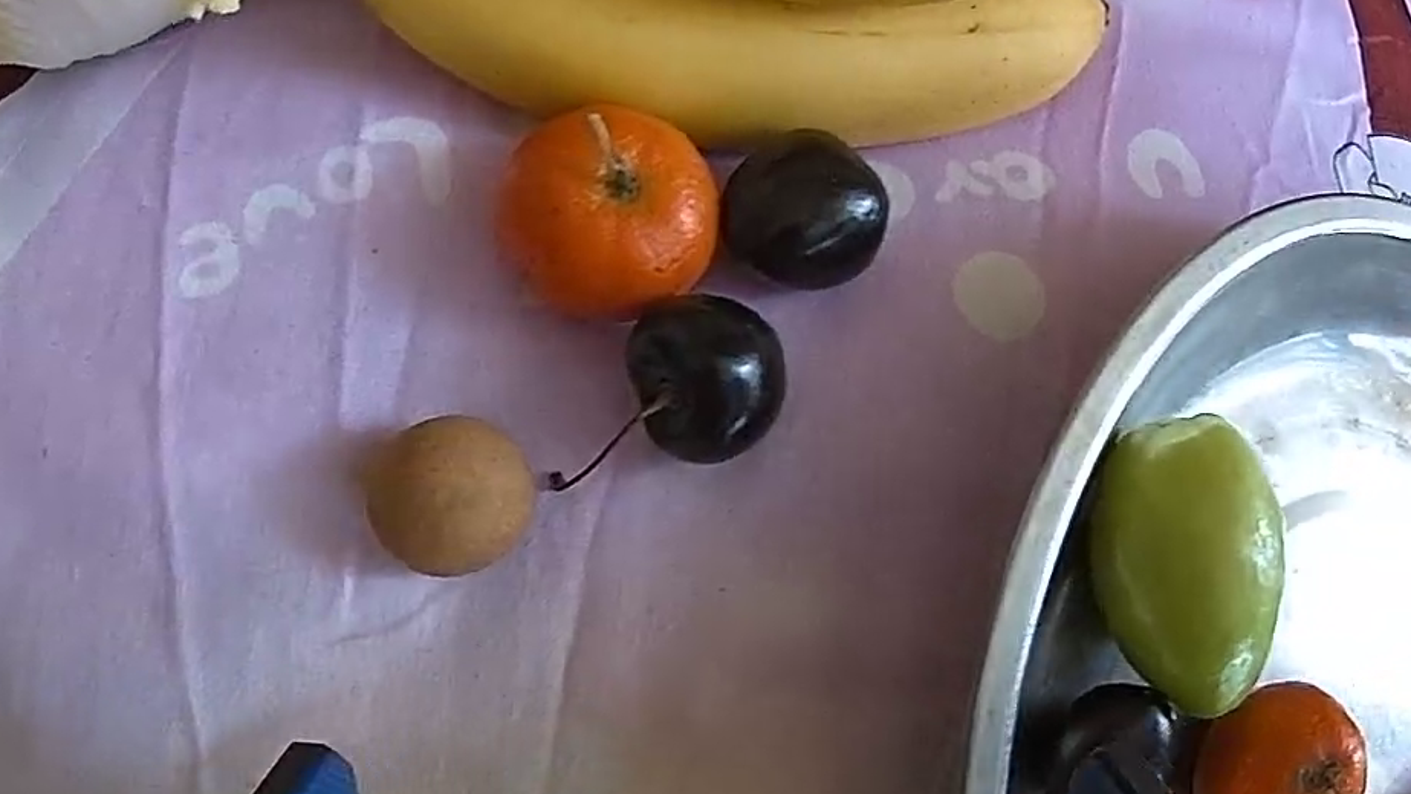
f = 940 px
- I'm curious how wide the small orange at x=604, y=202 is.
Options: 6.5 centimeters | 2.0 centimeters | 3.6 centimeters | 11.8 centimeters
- 3.6 centimeters
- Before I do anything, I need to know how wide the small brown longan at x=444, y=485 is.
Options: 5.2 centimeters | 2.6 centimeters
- 2.6 centimeters
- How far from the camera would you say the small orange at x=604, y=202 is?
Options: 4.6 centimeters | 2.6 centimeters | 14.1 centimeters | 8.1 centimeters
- 14.1 centimeters
